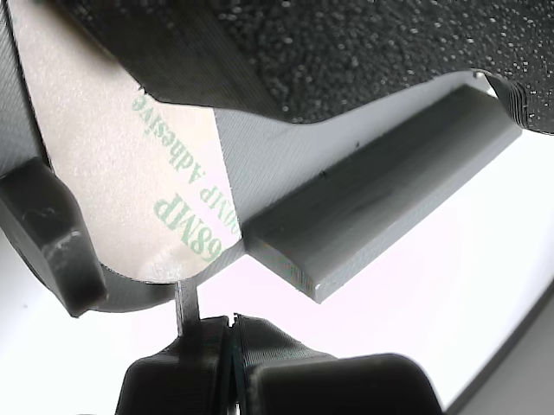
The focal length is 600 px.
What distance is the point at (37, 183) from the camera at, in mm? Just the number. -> 74
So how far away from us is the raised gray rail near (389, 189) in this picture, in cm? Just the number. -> 13.2
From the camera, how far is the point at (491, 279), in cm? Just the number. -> 47.0
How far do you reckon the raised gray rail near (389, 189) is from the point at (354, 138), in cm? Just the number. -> 1.6
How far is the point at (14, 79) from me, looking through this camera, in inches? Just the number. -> 2.9
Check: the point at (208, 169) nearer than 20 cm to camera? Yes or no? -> Yes.
